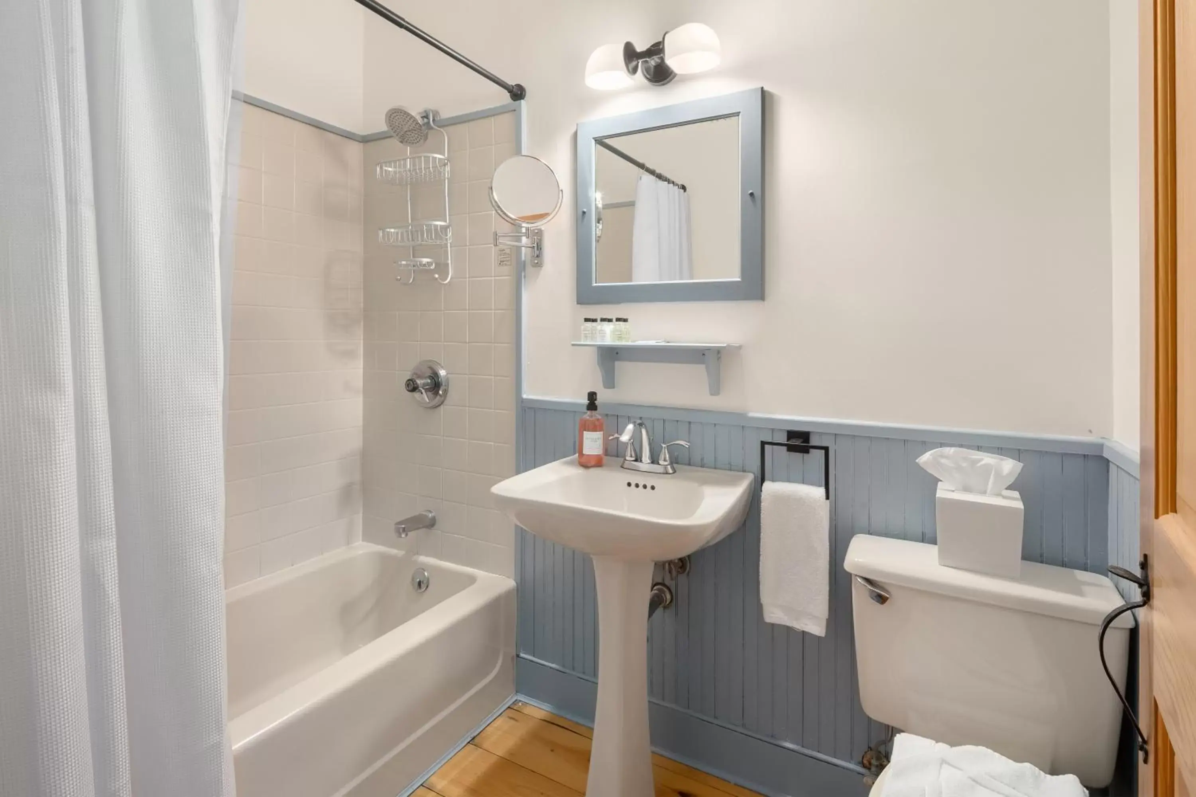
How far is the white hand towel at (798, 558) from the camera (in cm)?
144.8
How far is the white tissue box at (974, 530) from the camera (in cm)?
120.2
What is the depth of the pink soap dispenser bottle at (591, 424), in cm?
175.2
